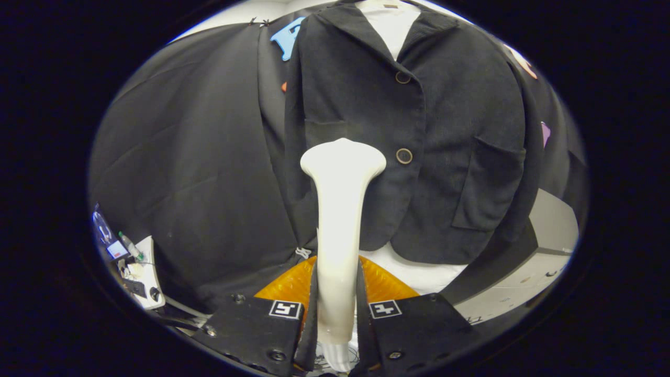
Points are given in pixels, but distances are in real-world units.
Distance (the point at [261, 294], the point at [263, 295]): 0.1 inches
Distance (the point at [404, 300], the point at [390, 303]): 0.3 inches
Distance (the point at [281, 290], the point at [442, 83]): 10.8 inches
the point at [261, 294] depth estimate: 2.9 inches
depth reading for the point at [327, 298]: 3.7 inches
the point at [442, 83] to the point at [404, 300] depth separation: 2.7 inches
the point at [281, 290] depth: 3.2 inches
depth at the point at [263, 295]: 2.8 inches
